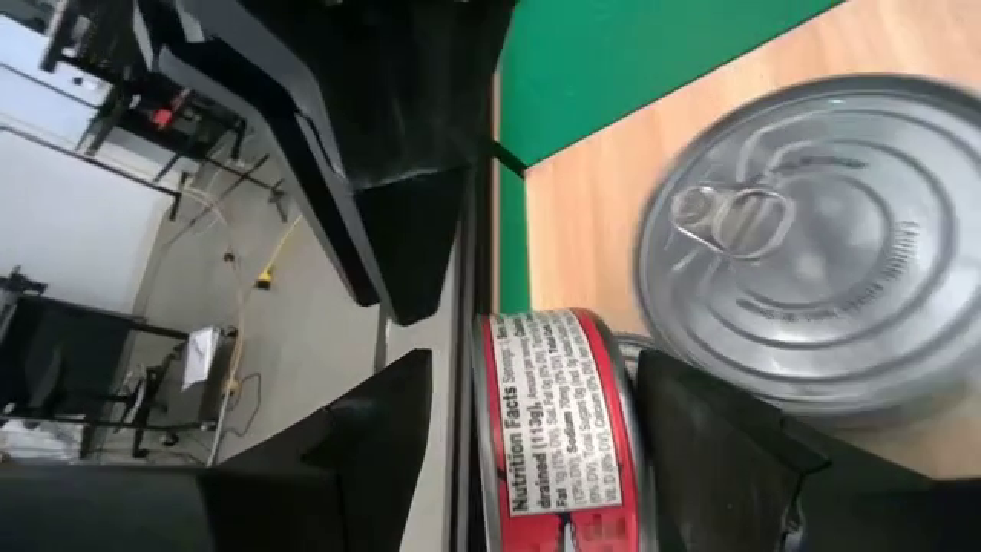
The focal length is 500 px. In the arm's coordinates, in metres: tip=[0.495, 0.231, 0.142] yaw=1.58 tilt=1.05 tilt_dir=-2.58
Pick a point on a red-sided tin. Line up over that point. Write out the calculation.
Red-sided tin: pixel (563, 465)
Spot straight below the gripper: (540, 366)
Offset right in the picture ≈ 0.006 m
Offset up in the picture ≈ -0.021 m
Picture right, in the arm's axes = (cos(yaw), sin(yaw)) = (cos(1.58), sin(1.58)) = (-0.009, 1.000)
Picture up, in the arm's axes = (-sin(yaw), cos(yaw)) = (-1.000, -0.009)
Move = offset right × picture right + offset up × picture up = 0.006 × (-0.009, 1.000) + (-0.021) × (-1.000, -0.009) = (0.021, 0.006) m
Goal = tip + move = (0.495, 0.231) + (0.021, 0.006) = (0.516, 0.237) m
Length of the move = √(0.021² + 0.006²) = 0.022 m
Already lined up (within 0.02 m)? 0.022 ≥ 0.02, so no
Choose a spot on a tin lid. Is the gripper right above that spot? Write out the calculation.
Tin lid: pixel (808, 247)
Spot straight below the gripper: (540, 366)
Offset right in the picture ≈ 0.051 m
Offset up in the picture ≈ 0.028 m
Picture right, in the arm's axes = (cos(yaw), sin(yaw)) = (cos(1.58), sin(1.58)) = (-0.009, 1.000)
Picture up, in the arm's axes = (-sin(yaw), cos(yaw)) = (-1.000, -0.009)
Move = offset right × picture right + offset up × picture up = 0.051 × (-0.009, 1.000) + 0.028 × (-1.000, -0.009) = (-0.028, 0.051) m
Goal = tip + move = (0.495, 0.231) + (-0.028, 0.051) = (0.467, 0.282) m
Length of the move = √((-0.028)² + 0.051²) = 0.058 m
Lined up (within 0.02 m)? 0.058 ≥ 0.02, so no
